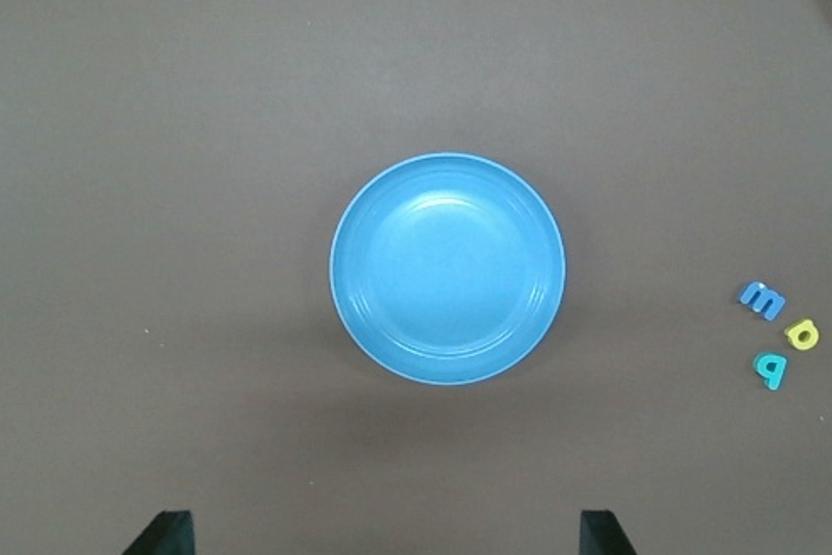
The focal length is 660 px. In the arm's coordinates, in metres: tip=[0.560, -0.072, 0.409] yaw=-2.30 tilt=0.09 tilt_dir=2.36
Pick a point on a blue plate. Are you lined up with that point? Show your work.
Blue plate: pixel (449, 269)
Going straight down, the gripper lands at: (420, 269)
Error right in the picture: about 0.025 m
Error up in the picture: about 0.000 m
Picture right, in the arm's axes = (cos(yaw), sin(yaw)) = (cos(-2.30), sin(-2.30)) = (-0.666, -0.746)
Picture up, in the arm's axes = (-sin(yaw), cos(yaw)) = (0.746, -0.666)
Move = error right * picture right + error up * picture up = 0.025 * (-0.666, -0.746) + 0.000 * (0.746, -0.666) = (-0.017, -0.019) m
Target = tip + move = (0.560, -0.072) + (-0.017, -0.019) = (0.543, -0.091) m
Length of the move = sqrt((-0.017)^2 + (-0.019)^2) = 0.025 m
Lined up (within 0.02 m)? 0.025 >= 0.02, so no
